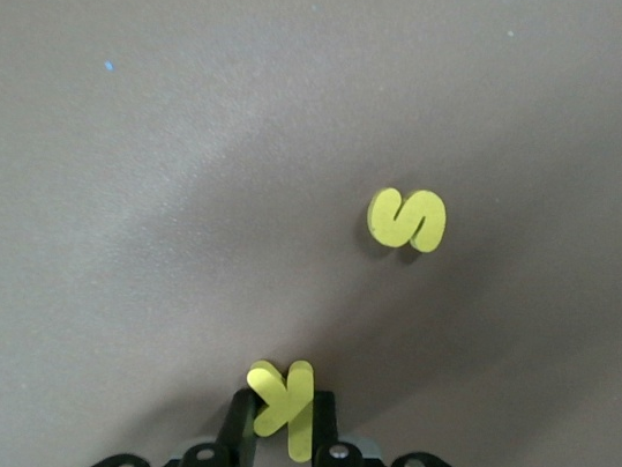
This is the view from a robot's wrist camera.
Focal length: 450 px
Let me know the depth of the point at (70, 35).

About 14.5 cm

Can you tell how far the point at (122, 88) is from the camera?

About 14.7 cm

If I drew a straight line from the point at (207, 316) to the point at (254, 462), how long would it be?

About 5.6 cm

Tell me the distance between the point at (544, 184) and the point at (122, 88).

About 14.6 cm

